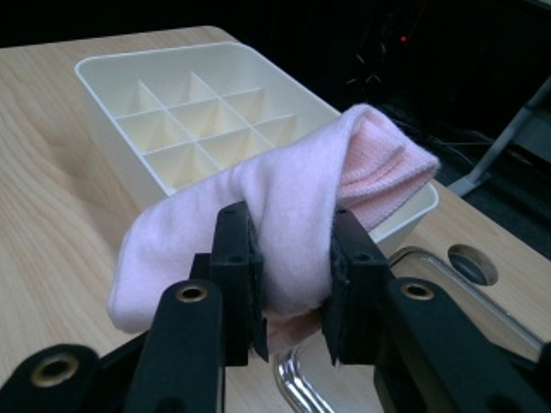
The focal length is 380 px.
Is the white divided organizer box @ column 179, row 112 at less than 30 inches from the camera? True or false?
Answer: True
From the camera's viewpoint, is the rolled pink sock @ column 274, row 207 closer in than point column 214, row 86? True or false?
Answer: True
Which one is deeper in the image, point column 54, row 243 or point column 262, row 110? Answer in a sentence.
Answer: In terms of distance to the camera, between point column 262, row 110 and point column 54, row 243 the larger belongs to point column 262, row 110.
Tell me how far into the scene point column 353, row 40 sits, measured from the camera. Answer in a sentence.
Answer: Seen from the camera, point column 353, row 40 lies at a depth of 57.4 inches.
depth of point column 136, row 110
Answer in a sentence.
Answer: The distance between the lens and point column 136, row 110 is 15.4 inches.
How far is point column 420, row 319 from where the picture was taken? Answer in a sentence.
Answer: Seen from the camera, point column 420, row 319 lies at a depth of 2.4 inches.
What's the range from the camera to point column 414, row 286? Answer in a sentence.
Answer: The depth of point column 414, row 286 is 2.8 inches.
